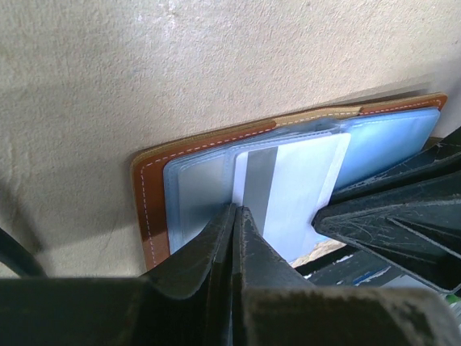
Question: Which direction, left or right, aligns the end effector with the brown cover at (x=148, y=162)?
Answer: left

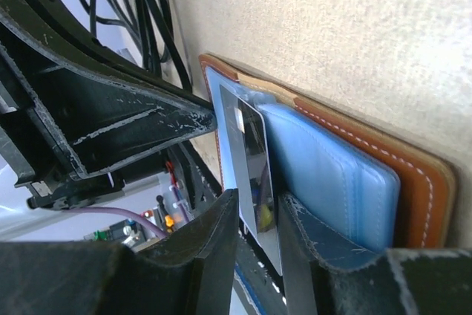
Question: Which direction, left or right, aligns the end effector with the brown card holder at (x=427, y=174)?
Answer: right

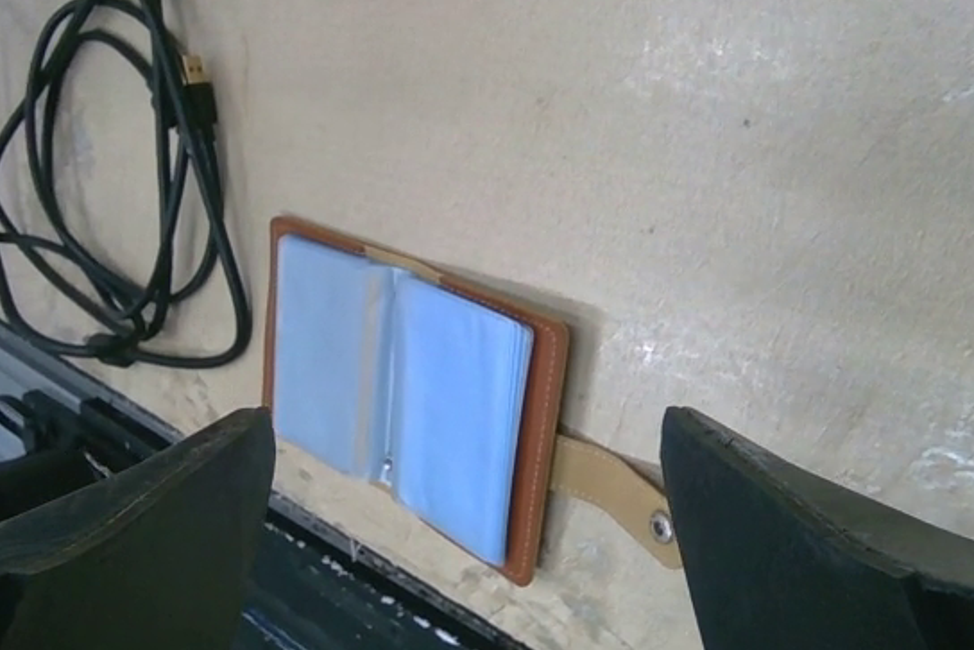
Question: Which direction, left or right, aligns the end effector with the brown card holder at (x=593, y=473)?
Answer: right

